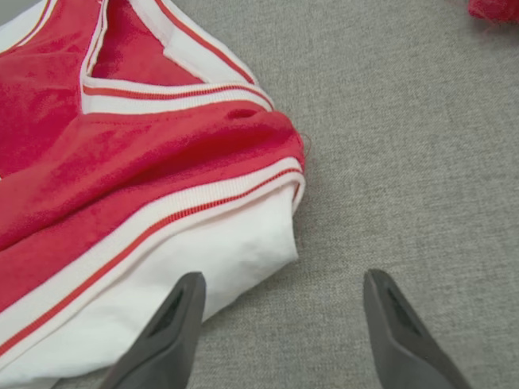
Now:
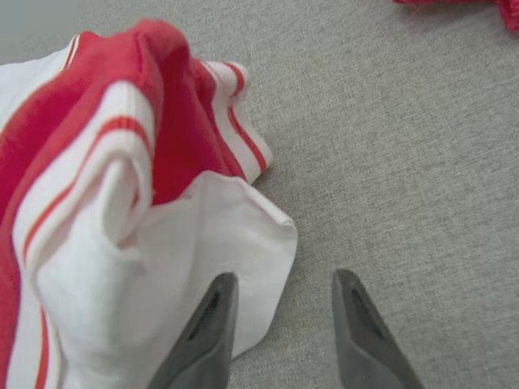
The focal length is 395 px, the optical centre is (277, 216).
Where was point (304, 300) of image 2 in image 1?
[344, 289]
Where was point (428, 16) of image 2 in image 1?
[500, 35]
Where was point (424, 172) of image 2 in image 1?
[483, 182]
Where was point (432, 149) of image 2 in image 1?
[493, 161]
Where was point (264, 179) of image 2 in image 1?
[315, 164]
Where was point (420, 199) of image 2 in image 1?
[476, 207]
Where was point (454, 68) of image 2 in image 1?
out of view
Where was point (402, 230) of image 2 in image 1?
[454, 235]
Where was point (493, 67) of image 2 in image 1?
out of view
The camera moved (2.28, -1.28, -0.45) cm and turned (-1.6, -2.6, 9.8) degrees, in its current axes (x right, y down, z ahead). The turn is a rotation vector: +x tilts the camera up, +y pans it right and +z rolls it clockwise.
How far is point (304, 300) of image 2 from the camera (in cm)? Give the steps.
Same point in image 1: (344, 289)
Lens distortion: small
With the camera's turn undone = (344, 289) rotated by (1.6, 2.6, -9.8) degrees = (373, 264)
Shift in x = 373 − 304 = 69 px
Pixels from centre = 373 − 277 = 96 px
Depth = (focal length × move right − pixels from centre × move ahead) / shift = (395 × 2.28 − 96 × (-0.45)) / 69 = (900.6 − (-43.2)) / 69 = 943.8 / 69 = 13.7 cm
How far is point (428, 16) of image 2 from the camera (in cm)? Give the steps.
Same point in image 1: (500, 35)
Lens distortion: small
With the camera's turn undone = (500, 35) rotated by (1.6, 2.6, -9.8) degrees = (491, -22)
Shift in x = 491 − 428 = 63 px
Pixels from centre = 491 − 277 = 214 px
Depth = (focal length × move right − pixels from centre × move ahead) / shift = (395 × 2.28 − 214 × (-0.45)) / 63 = (900.6 − (-96.3)) / 63 = 996.9 / 63 = 15.8 cm
